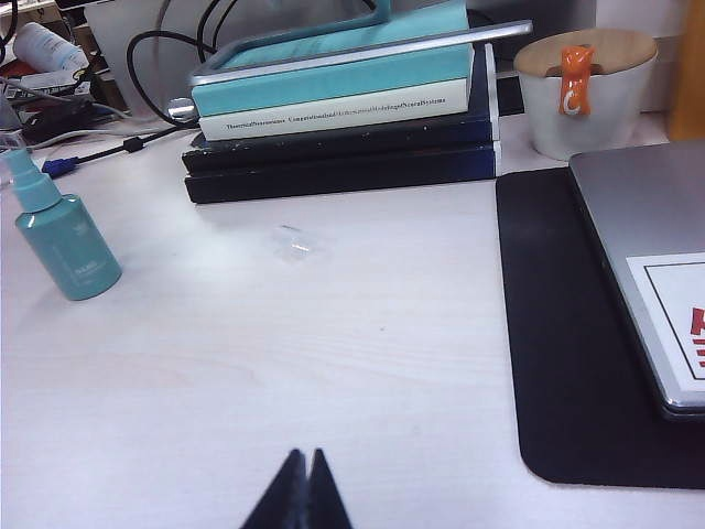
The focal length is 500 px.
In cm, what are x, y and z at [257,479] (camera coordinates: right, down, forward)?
(-4.8, 10.2, 23.6)

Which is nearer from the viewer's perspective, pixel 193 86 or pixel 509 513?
pixel 509 513

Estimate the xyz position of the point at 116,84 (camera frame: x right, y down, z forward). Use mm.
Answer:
(-374, -275, 776)

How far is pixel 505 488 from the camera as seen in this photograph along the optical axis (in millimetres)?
210

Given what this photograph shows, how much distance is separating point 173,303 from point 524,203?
26.9 centimetres

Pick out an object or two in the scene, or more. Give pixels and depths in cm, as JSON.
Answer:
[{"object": "black mat", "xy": [551, 332], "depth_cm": 26.9}]

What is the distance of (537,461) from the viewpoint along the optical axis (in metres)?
0.215

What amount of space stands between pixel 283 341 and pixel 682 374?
207 mm

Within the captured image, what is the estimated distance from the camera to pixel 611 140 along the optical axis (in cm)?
40.3

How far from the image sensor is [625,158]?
1.164ft

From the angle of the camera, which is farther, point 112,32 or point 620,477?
point 112,32

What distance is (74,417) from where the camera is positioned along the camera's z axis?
0.291 m

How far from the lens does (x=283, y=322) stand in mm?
323

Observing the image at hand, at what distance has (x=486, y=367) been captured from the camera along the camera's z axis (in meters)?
0.263

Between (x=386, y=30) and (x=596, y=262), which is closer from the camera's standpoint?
(x=596, y=262)

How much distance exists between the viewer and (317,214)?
43.0 centimetres

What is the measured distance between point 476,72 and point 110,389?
418 mm

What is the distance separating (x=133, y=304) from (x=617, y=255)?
1.068 ft
